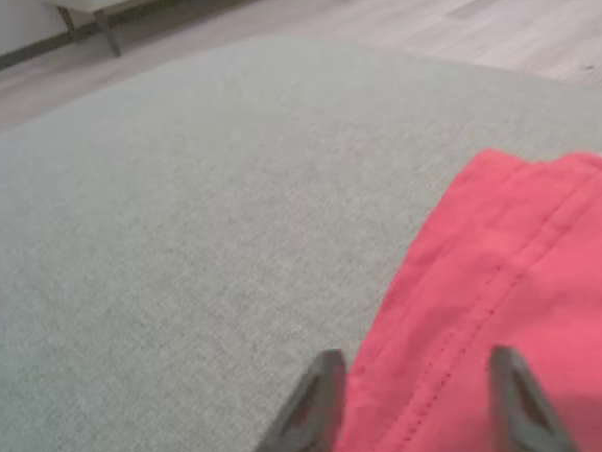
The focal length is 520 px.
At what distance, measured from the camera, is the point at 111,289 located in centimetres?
24.9

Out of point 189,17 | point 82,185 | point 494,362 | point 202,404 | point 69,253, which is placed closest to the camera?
point 494,362

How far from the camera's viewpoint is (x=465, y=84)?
1.163 feet

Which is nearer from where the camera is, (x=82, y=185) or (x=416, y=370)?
(x=416, y=370)

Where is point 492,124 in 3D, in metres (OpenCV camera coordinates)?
(0.108, -0.058, 0.291)

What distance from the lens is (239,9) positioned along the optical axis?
6.982 ft

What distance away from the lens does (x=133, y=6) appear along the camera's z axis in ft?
7.492

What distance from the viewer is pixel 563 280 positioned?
0.361 ft

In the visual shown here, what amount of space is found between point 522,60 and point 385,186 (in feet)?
4.077

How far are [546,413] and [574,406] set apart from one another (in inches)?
0.71

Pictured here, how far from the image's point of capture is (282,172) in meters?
0.294

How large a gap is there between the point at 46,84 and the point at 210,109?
1.652 metres

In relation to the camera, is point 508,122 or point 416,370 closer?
point 416,370

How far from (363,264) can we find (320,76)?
235mm

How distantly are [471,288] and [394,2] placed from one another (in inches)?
76.70

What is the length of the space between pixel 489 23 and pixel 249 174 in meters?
1.504

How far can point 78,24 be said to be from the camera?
7.067 ft

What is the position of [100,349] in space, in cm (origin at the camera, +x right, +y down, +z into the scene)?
(-8.0, 5.0, 22.1)

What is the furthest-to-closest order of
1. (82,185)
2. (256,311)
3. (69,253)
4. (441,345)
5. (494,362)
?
(82,185) → (69,253) → (256,311) → (441,345) → (494,362)

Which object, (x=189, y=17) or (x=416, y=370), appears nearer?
(x=416, y=370)

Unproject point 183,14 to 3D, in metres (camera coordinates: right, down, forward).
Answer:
(-0.418, -0.772, 2.204)

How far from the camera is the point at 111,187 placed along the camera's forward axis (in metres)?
0.330

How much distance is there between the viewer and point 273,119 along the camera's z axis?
0.356 m
